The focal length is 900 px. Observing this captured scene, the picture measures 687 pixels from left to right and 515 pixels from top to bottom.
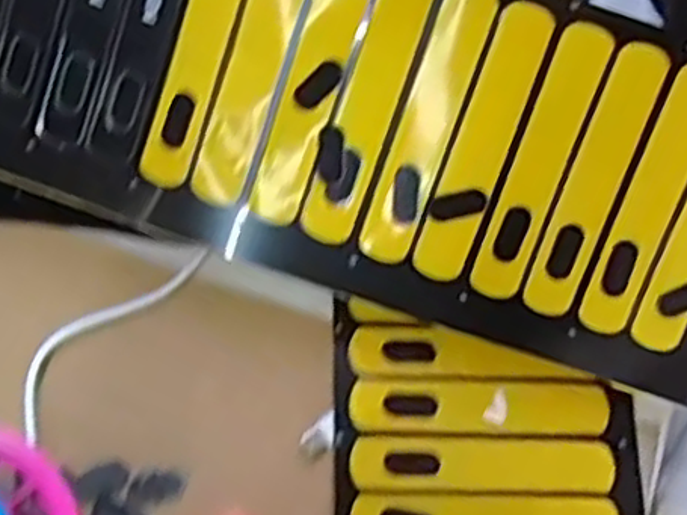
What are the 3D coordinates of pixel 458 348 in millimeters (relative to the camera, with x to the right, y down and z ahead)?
(41, 32, 321)

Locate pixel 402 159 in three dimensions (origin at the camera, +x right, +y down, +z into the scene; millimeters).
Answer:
(19, -32, 296)

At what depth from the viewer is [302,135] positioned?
11.55 inches

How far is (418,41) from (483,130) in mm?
36

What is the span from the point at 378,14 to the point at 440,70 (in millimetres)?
27

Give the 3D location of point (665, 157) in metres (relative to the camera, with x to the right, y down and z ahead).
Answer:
(0.105, -0.033, 0.299)

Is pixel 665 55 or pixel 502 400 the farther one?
pixel 502 400

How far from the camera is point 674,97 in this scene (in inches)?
11.55

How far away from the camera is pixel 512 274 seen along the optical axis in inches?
11.97

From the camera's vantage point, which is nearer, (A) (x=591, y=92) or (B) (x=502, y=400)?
(A) (x=591, y=92)

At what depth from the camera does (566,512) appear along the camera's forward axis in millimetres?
312

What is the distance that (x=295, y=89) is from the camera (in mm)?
290

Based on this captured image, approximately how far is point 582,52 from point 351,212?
8.9cm

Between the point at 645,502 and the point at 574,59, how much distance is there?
154 millimetres

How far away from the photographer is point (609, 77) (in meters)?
0.289

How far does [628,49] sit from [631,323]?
0.300 feet

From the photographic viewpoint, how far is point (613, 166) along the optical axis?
0.297 metres

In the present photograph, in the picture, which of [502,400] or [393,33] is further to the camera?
[502,400]

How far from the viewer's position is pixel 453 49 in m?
0.289

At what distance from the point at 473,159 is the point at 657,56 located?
0.213 feet

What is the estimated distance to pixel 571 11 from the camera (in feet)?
0.931
